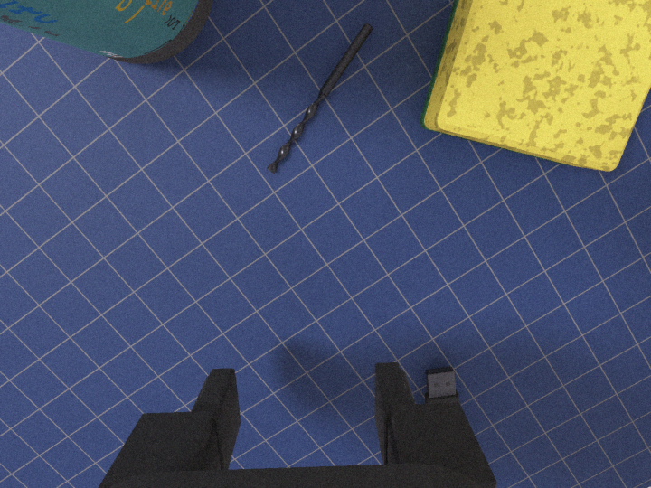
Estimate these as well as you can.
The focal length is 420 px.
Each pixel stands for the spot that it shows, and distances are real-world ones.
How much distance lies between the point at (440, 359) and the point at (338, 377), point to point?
4.7cm.

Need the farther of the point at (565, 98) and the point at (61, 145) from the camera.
The point at (61, 145).

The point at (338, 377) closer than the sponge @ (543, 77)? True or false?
False.

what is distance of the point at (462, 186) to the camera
16.9cm.

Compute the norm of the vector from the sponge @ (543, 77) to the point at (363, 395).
14.6cm.

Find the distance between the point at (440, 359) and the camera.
19.0cm.

